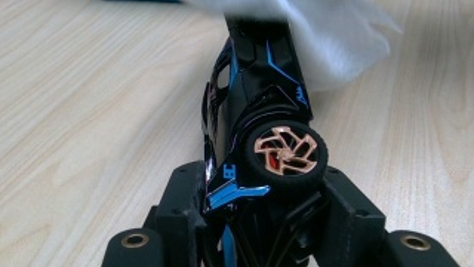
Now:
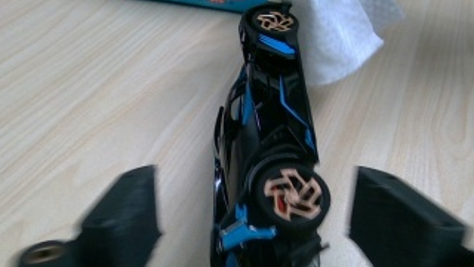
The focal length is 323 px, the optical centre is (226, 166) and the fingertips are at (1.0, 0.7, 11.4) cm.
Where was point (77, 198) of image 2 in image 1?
[57, 197]
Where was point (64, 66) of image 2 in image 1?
[44, 69]
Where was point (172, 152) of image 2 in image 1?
[155, 144]
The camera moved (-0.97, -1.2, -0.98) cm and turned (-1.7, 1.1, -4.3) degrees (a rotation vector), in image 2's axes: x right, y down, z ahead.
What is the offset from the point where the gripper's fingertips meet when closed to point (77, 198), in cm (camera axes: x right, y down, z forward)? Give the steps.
In image 1: (57, 197)
Lens distortion: small
Corrected for the turn = (57, 197) rotated by (1.7, -1.1, 4.3) degrees = (48, 175)
Shift in x = 48 - 77 = -29 px
Pixels from centre = 48 - 226 = -178 px
Depth = (focal length × move right - pixels from centre × move ahead) / shift = (323 × (-0.97) - (-178) × (-0.98)) / (-29) = (-313.31 - 174.44) / (-29) = -487.75 / (-29) = 16.8 cm
Right of the camera = (x - centre x) × depth / focal length = (77 - 226) × 16.8 / 323 = -7.7 cm
Down from the camera = (y - centre y) × depth / focal length = (198 - 166) × 16.8 / 323 = 1.7 cm
From the fingertips = (right, down, depth) - fingertips = (-7.7, 1.7, 16.8) - (1.0, 0.7, 11.4) = (-8.7, 1.0, 5.4) cm
Would the fingertips close on that exact spot? no
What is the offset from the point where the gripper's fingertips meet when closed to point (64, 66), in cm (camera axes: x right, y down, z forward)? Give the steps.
In image 1: (44, 69)
Lens distortion: small
Corrected for the turn = (44, 69) rotated by (1.7, -1.1, 4.3) degrees = (42, 43)
Shift in y = 43 - 66 = -23 px
Pixels from centre = 43 - 166 = -123 px
Depth = (focal length × move down - pixels from centre × move ahead) / shift = (323 × (-1.2) - (-123) × (-0.98)) / (-23) = (-387.6 - 120.54) / (-23) = -508.14 / (-23) = 22.1 cm
Right of the camera = (x - centre x) × depth / focal length = (64 - 226) × 22.1 / 323 = -11.1 cm
Down from the camera = (y - centre y) × depth / focal length = (66 - 166) × 22.1 / 323 = -6.8 cm
From the fingertips = (right, down, depth) - fingertips = (-11.1, -6.8, 22.1) - (1.0, 0.7, 11.4) = (-12.1, -7.5, 10.7) cm
Would the fingertips close on that exact spot? no
